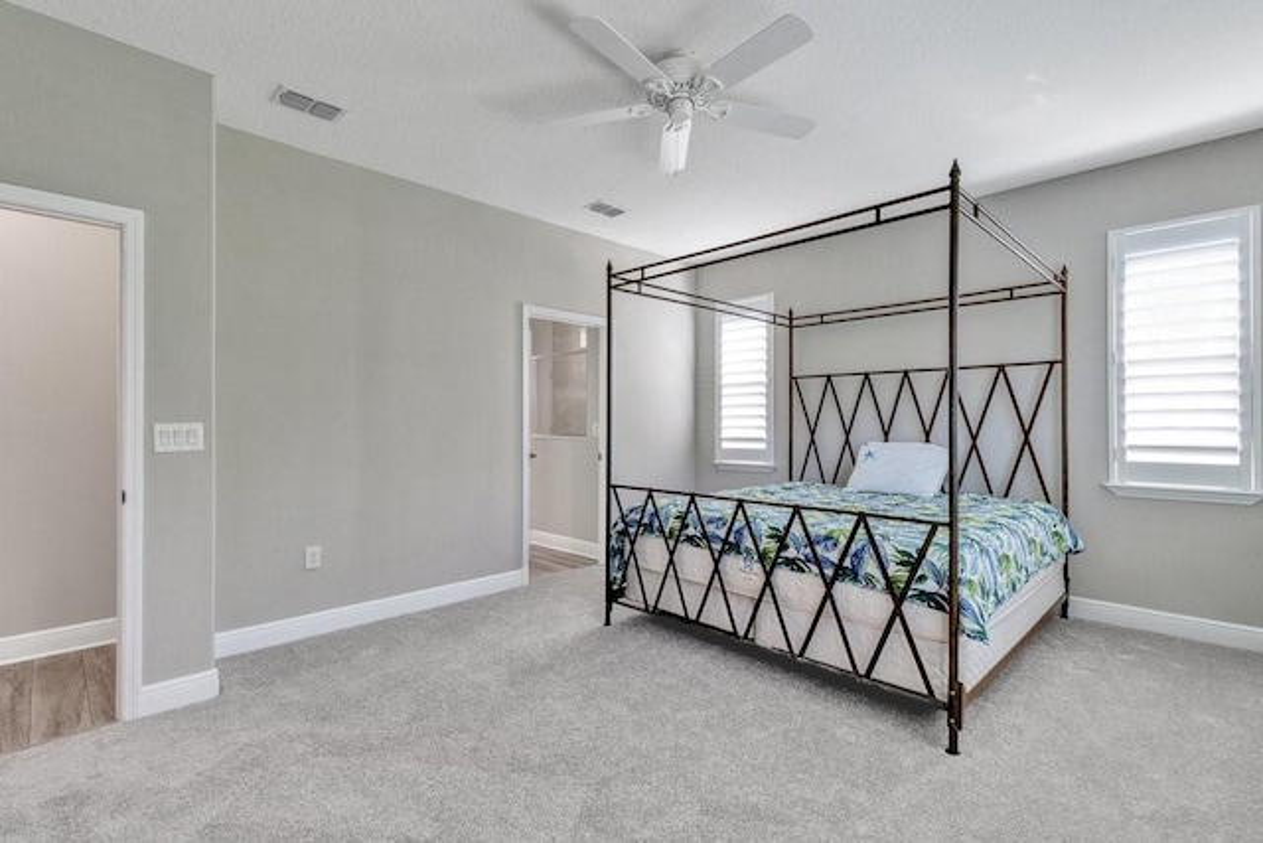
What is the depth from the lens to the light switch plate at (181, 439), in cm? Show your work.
Edge pixels: (152, 438), (205, 437)
True span parallel to the image plane ≈ 22.4 cm
Span in the image = sqrt((205 - 152)^2 + (438 - 437)^2) = 53 px
Focal length ≈ 610 px
Distance = focal length * true span / span in the image = 610 * 22.4 / 53 = 257.8 cm
